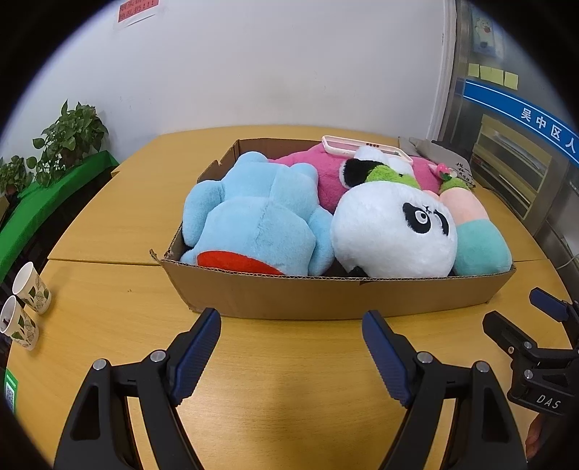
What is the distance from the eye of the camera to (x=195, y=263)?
0.205 metres

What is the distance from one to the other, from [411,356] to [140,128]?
3.993 feet

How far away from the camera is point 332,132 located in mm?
807

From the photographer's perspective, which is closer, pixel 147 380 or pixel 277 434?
pixel 147 380

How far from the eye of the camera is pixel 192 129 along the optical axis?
0.833m

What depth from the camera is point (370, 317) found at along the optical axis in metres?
0.108

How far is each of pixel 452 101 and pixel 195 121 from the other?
4.061ft

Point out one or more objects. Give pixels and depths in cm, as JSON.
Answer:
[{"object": "table", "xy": [109, 289], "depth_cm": 24.1}, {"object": "cardboard box", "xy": [326, 294], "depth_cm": 20.1}]

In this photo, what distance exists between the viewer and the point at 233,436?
5.80 inches

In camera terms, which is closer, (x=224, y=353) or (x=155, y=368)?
(x=155, y=368)

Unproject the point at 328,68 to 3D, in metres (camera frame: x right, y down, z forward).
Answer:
(0.153, -0.742, 0.678)

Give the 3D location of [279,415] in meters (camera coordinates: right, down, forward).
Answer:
(-0.010, 0.155, 0.167)

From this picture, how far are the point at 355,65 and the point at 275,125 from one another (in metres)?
0.451

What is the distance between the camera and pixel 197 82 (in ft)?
2.236

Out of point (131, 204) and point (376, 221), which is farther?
point (131, 204)

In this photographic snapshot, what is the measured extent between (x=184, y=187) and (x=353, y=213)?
389 millimetres

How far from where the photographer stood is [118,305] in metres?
0.227

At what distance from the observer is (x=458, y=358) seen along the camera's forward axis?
0.199 meters
